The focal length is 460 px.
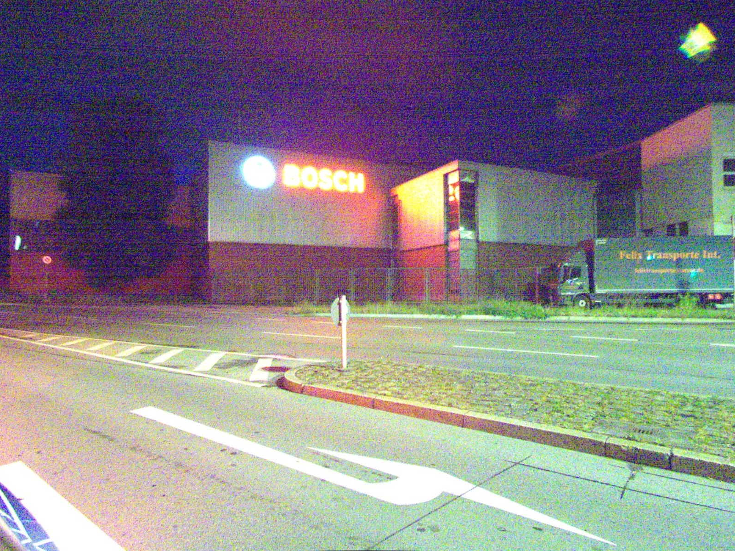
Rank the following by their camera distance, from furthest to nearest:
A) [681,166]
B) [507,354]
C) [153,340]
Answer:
[681,166], [153,340], [507,354]

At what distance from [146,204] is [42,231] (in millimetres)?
12833

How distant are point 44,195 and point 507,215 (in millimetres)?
41152

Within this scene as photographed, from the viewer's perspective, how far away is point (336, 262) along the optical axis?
124ft

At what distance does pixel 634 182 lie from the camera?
1464 inches

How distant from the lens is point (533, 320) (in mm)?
18240

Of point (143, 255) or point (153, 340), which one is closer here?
point (153, 340)

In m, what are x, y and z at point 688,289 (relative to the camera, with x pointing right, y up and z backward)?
(16.37, -0.69, -23.30)

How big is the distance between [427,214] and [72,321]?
23592mm

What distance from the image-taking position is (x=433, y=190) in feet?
110

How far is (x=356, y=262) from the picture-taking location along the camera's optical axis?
38.6 m

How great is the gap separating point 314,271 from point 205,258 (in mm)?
8451

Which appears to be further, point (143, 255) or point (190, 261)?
point (190, 261)

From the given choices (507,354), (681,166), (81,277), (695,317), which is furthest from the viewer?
(81,277)

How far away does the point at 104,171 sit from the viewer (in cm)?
3619

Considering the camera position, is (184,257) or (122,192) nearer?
(122,192)

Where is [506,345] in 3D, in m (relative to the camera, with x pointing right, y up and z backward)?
(3.21, -1.56, -10.54)

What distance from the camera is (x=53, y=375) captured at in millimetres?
7478

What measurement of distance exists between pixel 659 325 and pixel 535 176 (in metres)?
20.4

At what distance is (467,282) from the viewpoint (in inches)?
1177

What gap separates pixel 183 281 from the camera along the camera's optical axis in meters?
47.6

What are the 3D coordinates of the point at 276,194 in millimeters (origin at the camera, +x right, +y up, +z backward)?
(-7069, 6113, -35699)

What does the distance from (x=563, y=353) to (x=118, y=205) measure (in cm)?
3733
